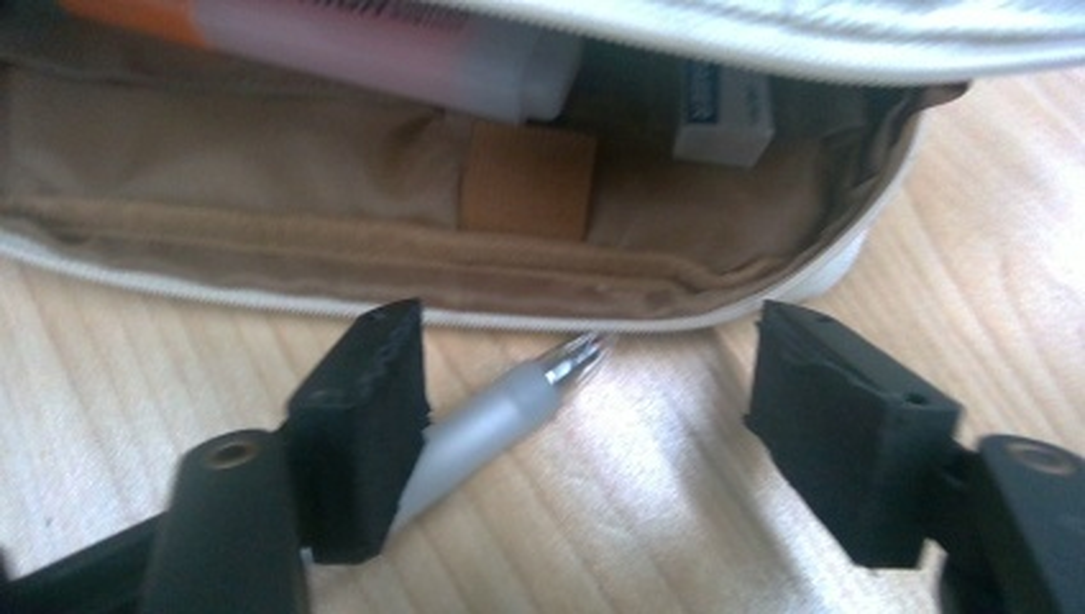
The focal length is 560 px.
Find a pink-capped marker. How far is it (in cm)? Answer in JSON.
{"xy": [387, 52], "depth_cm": 11.0}
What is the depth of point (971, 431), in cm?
10.8
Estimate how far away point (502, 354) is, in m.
0.112
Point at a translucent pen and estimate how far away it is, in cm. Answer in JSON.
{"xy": [495, 418], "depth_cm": 9.8}
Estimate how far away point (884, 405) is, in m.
0.064
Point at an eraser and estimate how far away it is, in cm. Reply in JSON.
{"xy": [722, 106], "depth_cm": 11.7}
